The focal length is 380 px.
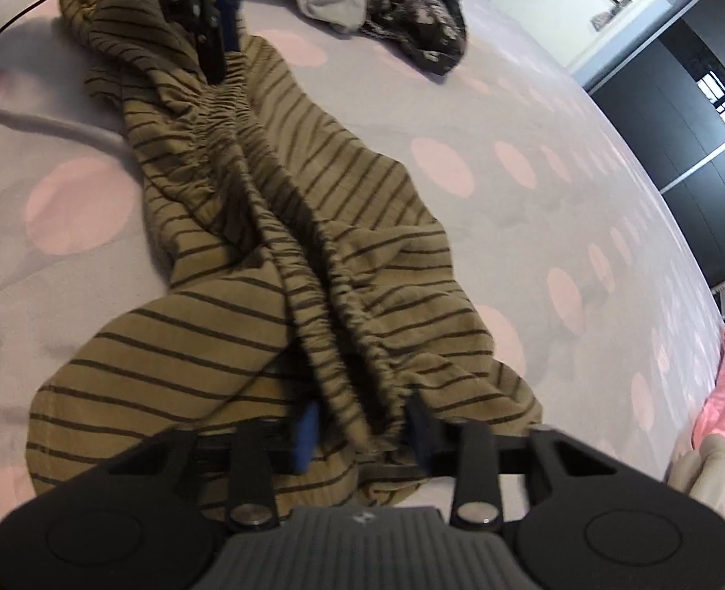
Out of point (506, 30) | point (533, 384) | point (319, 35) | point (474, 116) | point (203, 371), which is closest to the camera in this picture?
point (203, 371)

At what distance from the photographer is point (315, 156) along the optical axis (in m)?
0.200

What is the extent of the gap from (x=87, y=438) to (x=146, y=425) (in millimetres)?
21

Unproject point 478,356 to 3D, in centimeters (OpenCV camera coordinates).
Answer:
(5.5, 2.9, 17.6)

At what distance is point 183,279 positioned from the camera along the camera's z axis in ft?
0.446

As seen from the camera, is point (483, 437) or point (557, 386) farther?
point (557, 386)

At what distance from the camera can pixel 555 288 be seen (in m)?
0.325

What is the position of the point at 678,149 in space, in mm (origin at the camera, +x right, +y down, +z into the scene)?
(1862, -887, 1561)

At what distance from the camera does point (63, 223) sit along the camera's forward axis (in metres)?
0.147

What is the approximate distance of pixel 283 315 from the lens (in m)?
0.129

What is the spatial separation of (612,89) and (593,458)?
2.633 m

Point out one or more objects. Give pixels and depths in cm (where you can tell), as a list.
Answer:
- waistband [321, 282]: 14.0 cm
- dark wardrobe [708, 117]

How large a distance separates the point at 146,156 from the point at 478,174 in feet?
0.947

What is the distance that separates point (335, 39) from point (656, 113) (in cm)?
233.7

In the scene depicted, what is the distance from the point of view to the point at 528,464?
7.6 cm

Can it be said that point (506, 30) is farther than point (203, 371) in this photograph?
Yes

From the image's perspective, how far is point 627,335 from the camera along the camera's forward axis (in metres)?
0.383

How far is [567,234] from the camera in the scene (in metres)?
0.393
